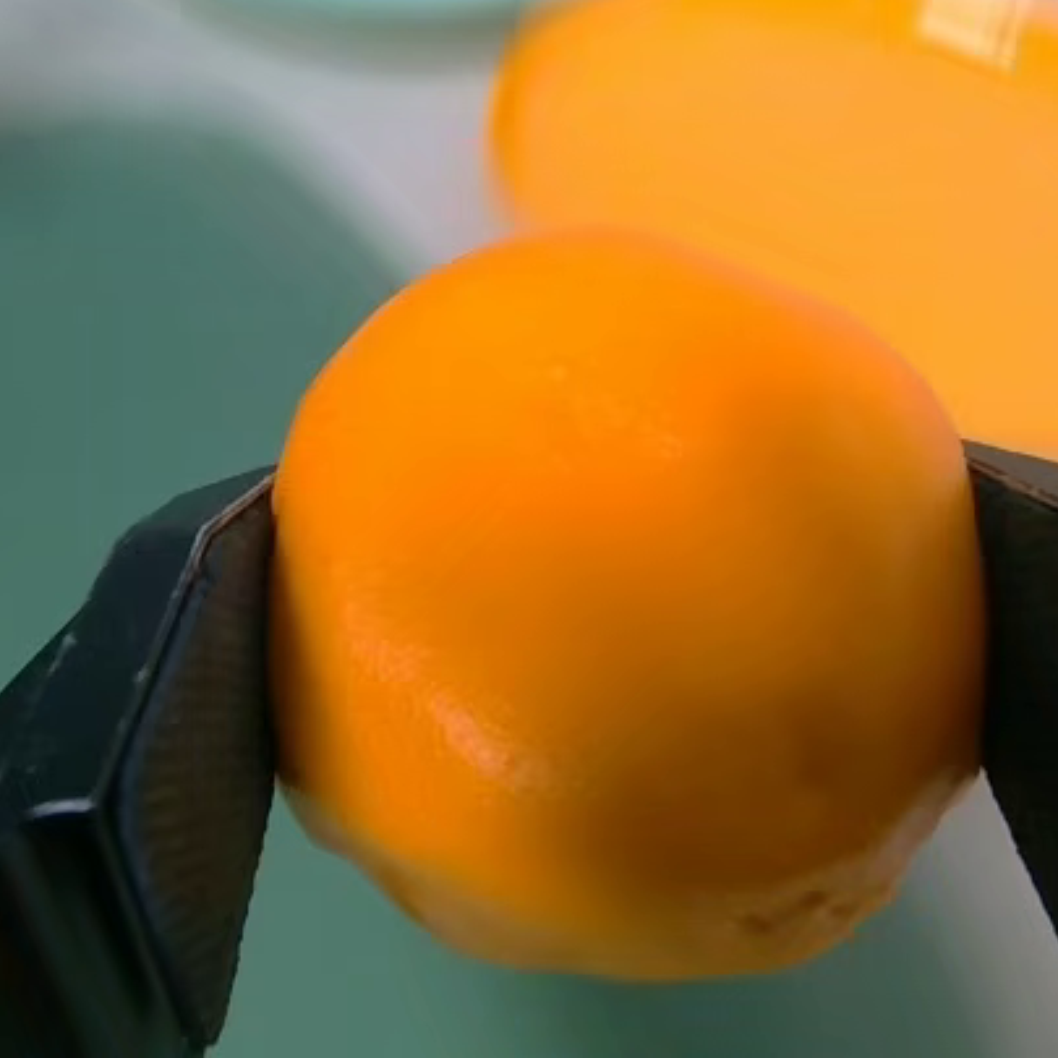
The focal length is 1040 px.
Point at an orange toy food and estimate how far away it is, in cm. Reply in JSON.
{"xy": [628, 628], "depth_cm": 7.1}
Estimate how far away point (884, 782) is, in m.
0.073
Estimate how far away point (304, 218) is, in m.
0.253
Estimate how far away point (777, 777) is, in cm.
7.0
